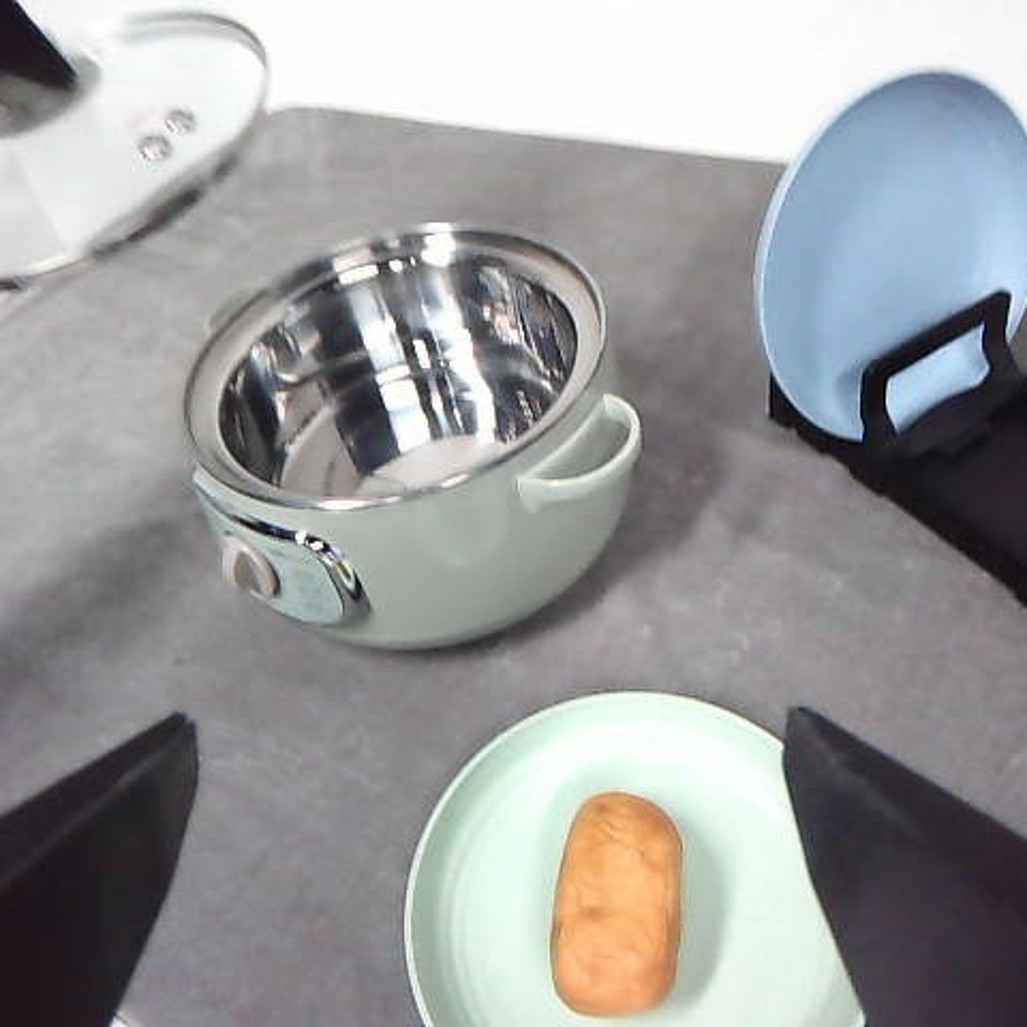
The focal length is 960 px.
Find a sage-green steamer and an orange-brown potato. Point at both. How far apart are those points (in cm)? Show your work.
Sage-green steamer: at (431, 525), depth ≈ 46.2 cm
Orange-brown potato: at (615, 903), depth ≈ 38.6 cm
Difference in the image plane ≈ 16.8 cm
Depth difference = 46.2 − 38.6 = 7.6 cm
Distance = √(difference in the image plane² + depth difference²) = √(16.8² + 7.6²) = 18.4 cm
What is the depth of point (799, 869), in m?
0.429
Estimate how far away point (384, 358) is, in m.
0.601
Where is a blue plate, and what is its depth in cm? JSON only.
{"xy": [903, 212], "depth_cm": 55.7}
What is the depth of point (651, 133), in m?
0.897
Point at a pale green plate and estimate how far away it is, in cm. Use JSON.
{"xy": [484, 888], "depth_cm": 44.7}
